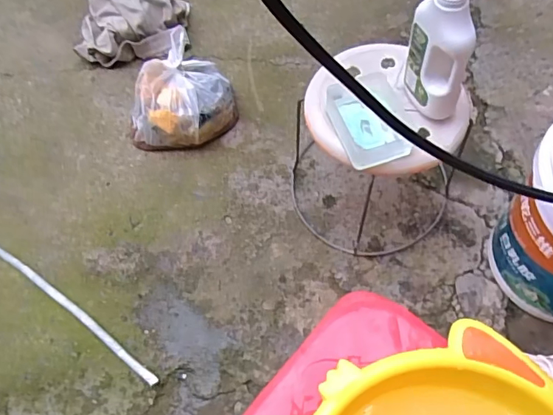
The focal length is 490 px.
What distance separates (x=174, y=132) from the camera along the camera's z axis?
112.9 centimetres

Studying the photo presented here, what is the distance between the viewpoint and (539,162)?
0.77m

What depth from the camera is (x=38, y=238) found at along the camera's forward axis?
1.08 metres

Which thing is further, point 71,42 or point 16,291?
point 71,42

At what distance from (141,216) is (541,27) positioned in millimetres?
1161

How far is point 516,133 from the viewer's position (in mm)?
1151

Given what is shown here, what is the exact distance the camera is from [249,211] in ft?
3.64

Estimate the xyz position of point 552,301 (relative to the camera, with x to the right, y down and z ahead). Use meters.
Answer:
(0.495, 0.168, 0.872)

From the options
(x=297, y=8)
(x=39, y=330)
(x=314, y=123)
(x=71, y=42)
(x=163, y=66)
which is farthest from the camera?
(x=297, y=8)

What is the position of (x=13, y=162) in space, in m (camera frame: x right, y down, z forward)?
(-0.650, -0.111, 1.201)

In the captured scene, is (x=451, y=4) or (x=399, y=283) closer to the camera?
(x=451, y=4)

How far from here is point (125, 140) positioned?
121.4 centimetres

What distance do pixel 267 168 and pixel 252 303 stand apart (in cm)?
33.5

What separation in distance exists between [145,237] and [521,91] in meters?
0.99

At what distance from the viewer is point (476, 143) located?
1157 millimetres

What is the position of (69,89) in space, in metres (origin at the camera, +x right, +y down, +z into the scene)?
(-0.547, -0.314, 1.285)

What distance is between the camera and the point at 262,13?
134.3 cm

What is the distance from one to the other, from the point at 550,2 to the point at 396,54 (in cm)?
77.0

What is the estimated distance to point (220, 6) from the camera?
4.605 ft

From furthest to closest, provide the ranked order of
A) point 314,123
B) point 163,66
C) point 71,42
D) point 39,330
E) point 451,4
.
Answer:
1. point 71,42
2. point 163,66
3. point 39,330
4. point 314,123
5. point 451,4

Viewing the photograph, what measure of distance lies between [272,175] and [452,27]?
57.1cm

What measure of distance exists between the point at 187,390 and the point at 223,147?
1.825 ft

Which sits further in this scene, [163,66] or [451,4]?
[163,66]
